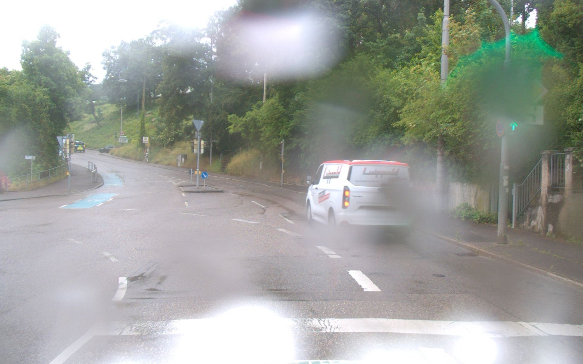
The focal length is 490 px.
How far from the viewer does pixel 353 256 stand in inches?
395

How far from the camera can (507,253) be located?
981 cm

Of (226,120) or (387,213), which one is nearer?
(387,213)

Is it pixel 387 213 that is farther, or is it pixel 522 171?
pixel 522 171

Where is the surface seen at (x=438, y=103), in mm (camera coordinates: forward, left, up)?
(16582, -4822, 2448)

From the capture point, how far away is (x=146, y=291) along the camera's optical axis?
680 centimetres

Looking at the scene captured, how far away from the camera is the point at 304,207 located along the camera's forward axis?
21421 mm

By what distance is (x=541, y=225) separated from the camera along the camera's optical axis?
12.6 metres

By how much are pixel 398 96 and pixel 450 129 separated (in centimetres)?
655

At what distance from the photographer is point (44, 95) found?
36.4 m

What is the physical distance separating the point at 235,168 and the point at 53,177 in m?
16.5

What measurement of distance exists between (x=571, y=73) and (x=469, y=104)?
126 inches

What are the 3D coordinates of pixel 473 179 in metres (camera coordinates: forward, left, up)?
(16.21, -5.85, -0.02)

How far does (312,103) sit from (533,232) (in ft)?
61.1

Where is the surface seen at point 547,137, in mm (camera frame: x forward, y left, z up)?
(14446, -7395, 1155)

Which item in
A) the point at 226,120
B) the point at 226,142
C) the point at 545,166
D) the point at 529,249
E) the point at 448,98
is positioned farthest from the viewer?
the point at 226,142

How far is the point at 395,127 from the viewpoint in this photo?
19.3 m

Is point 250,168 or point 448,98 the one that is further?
point 250,168

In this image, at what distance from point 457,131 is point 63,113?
3296cm

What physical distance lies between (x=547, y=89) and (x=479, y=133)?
4.46 m

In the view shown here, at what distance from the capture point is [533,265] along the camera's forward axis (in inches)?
340

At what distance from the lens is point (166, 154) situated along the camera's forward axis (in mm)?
68340

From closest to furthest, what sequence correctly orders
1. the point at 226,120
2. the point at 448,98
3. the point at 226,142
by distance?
the point at 448,98 < the point at 226,120 < the point at 226,142
